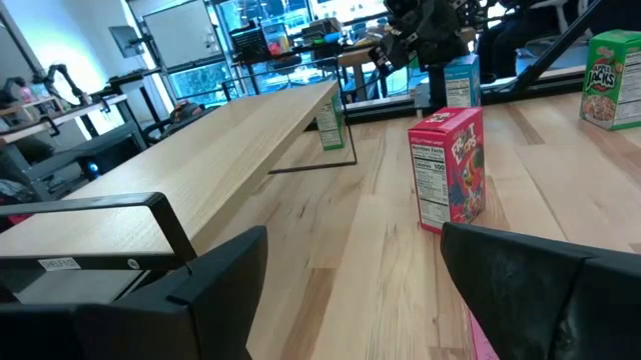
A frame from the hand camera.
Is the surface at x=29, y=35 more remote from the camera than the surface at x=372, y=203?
Yes

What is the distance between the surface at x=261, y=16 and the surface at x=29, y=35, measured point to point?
Around 2.25 meters.

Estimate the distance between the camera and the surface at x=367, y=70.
The depth is 2.08 meters.

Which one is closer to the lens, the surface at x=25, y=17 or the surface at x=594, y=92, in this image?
That would be the surface at x=594, y=92.

